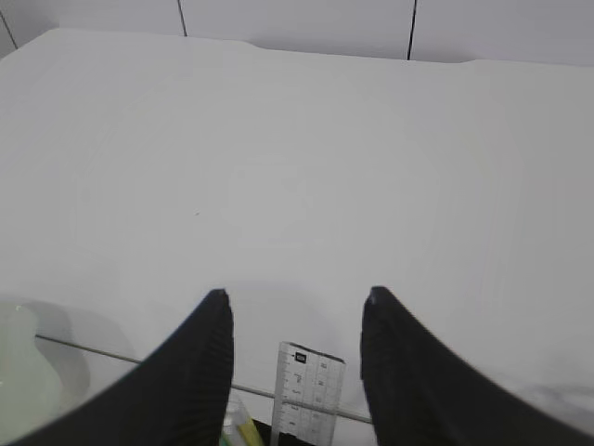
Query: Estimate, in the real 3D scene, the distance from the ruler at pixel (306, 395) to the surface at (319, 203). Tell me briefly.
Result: The distance separating the ruler at pixel (306, 395) and the surface at (319, 203) is roughly 0.299m.
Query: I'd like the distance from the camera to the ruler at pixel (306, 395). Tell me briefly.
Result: The ruler at pixel (306, 395) is at a depth of 0.216m.
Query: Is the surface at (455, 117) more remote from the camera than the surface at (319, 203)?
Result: Yep.
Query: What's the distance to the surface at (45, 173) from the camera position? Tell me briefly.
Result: Looking through the camera, the surface at (45, 173) is about 0.561m away.
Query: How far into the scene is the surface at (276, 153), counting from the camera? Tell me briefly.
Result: The surface at (276, 153) is at a depth of 0.571m.
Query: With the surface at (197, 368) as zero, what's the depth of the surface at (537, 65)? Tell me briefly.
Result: The surface at (537, 65) sits deeper in the scene than the surface at (197, 368), by 0.624m.
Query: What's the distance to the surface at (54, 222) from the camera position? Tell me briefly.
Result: The depth of the surface at (54, 222) is 0.496m.
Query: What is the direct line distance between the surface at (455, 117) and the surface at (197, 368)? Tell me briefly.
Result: As the crow flies, the surface at (455, 117) to the surface at (197, 368) is 0.594m.
